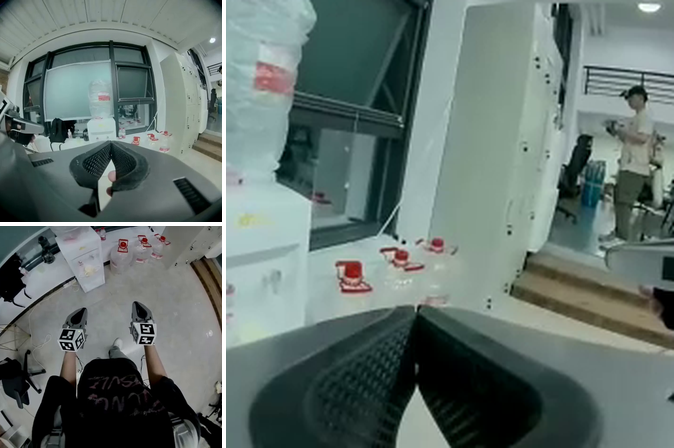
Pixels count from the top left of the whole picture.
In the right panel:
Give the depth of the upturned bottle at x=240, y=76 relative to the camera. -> 39.2 centimeters from the camera.
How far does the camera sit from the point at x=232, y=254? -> Close to 47.1 centimeters.
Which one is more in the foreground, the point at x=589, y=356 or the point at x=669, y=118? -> The point at x=589, y=356 sits closer.
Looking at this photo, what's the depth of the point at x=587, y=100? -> 623.3 centimeters.
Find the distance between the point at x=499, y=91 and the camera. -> The depth is 137.5 centimeters.
